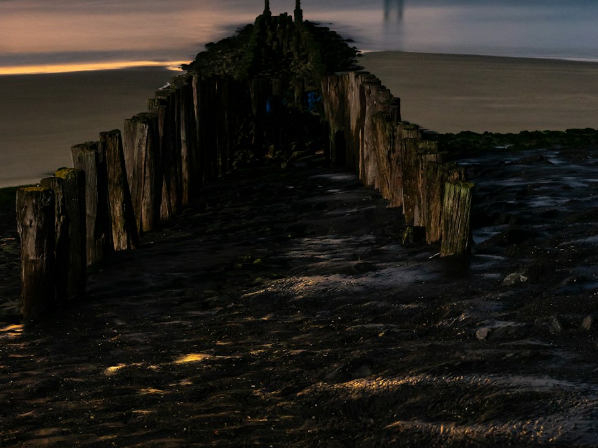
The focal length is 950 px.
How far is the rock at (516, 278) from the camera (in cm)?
562.5
